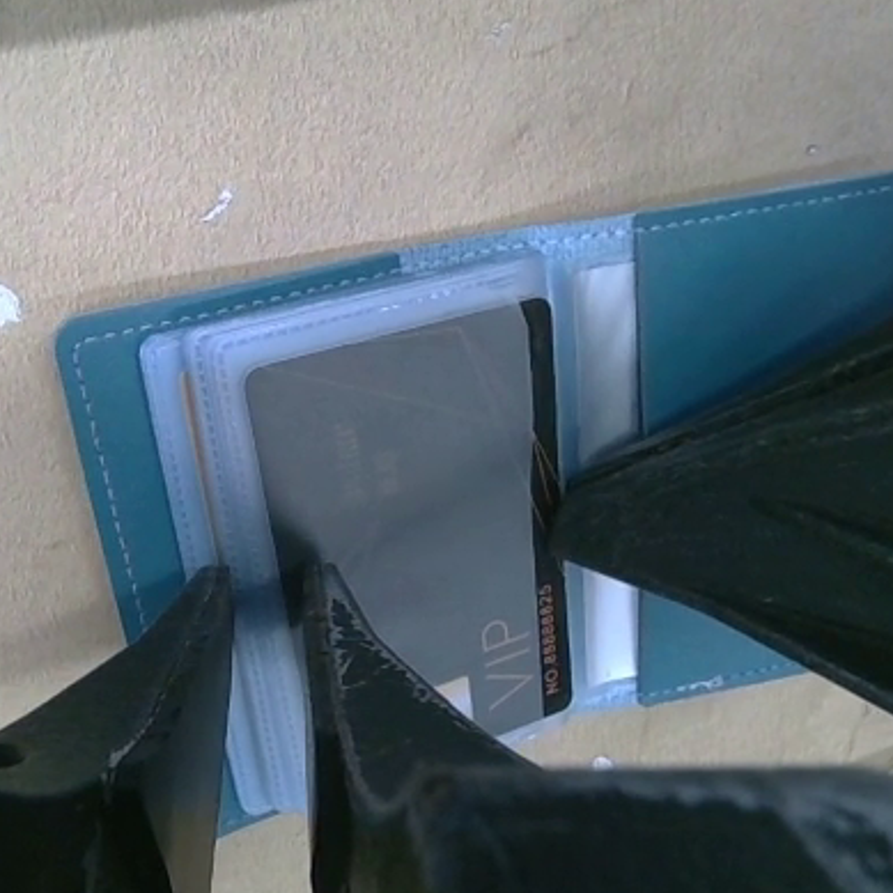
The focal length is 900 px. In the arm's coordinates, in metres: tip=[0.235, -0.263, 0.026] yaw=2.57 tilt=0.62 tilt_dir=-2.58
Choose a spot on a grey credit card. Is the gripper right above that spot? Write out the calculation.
Grey credit card: pixel (405, 448)
Where the gripper would land: (260, 572)
Gap right in the image ≈ 0.025 m
Gap up in the image ≈ 0.021 m
Image right, in the arm's axes = (cos(yaw), sin(yaw)) = (cos(2.57), sin(2.57)) = (-0.841, 0.541)
Image up, in the arm's axes = (-sin(yaw), cos(yaw)) = (-0.541, -0.841)
Move = gap right * image right + gap up * image up = 0.025 * (-0.841, 0.541) + 0.021 * (-0.541, -0.841) = (-0.032, -0.004) m
Goal = tip + move = (0.235, -0.263) + (-0.032, -0.004) = (0.203, -0.267) m
Distance to move = sqrt((-0.032)^2 + (-0.004)^2) = 0.032 m
Lined up (within 0.02 m)? 0.032 >= 0.02, so no
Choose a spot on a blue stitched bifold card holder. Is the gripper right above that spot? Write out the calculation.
Blue stitched bifold card holder: pixel (276, 421)
Where the gripper would land: (260, 572)
Gap right in the image ≈ 0.003 m
Gap up in the image ≈ 0.027 m
Image right, in the arm's axes = (cos(yaw), sin(yaw)) = (cos(2.57), sin(2.57)) = (-0.841, 0.541)
Image up, in the arm's axes = (-sin(yaw), cos(yaw)) = (-0.541, -0.841)
Move = gap right * image right + gap up * image up = 0.003 * (-0.841, 0.541) + 0.027 * (-0.541, -0.841) = (-0.017, -0.021) m
Goal = tip + move = (0.235, -0.263) + (-0.017, -0.021) = (0.218, -0.284) m
Distance to move = sqrt((-0.017)^2 + (-0.021)^2) = 0.027 m
Lined up (within 0.02 m)? 0.027 >= 0.02, so no
